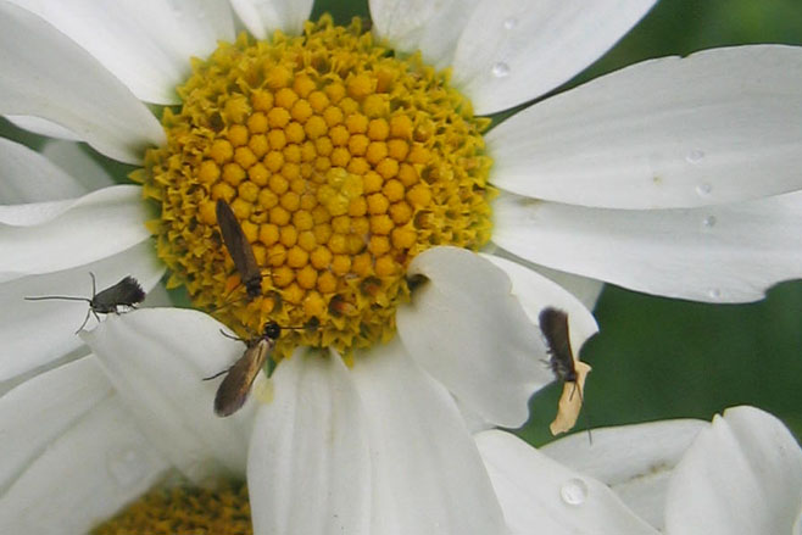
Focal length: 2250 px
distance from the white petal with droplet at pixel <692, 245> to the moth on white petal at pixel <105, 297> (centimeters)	2.6
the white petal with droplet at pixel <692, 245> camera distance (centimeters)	10.1
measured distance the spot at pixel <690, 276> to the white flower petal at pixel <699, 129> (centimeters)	0.7
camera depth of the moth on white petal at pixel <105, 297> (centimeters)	9.5
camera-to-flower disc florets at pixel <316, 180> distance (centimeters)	9.9
